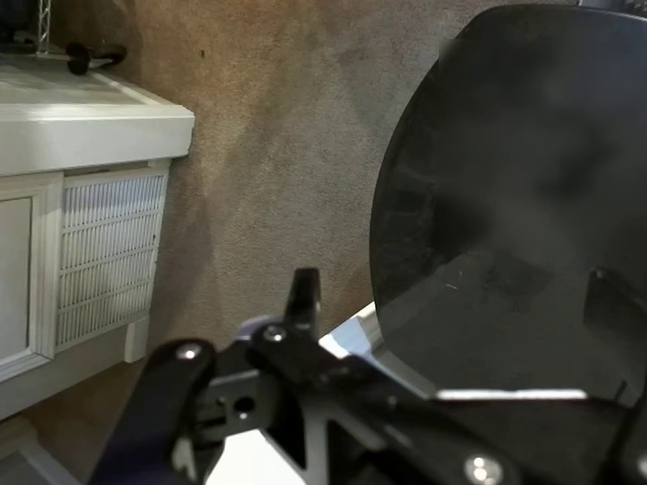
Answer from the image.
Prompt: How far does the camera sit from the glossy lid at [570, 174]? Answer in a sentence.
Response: The estimated depth of the glossy lid at [570, 174] from the camera is 435 millimeters.

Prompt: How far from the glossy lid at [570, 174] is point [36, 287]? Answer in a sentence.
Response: In the real scene, point [36, 287] and the glossy lid at [570, 174] are separated by 1329 millimeters, point to point.

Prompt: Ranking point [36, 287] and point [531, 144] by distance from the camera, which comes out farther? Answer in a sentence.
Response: Checking point [36, 287] against point [531, 144], the farther from the camera turns out to be point [36, 287].

